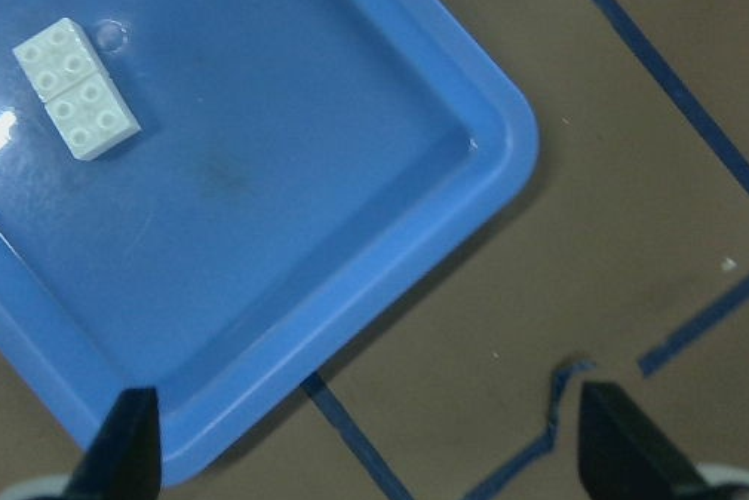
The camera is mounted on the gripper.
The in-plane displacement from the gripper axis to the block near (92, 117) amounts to 130 mm to the left and 52 mm up.
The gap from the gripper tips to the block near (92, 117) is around 256 mm.
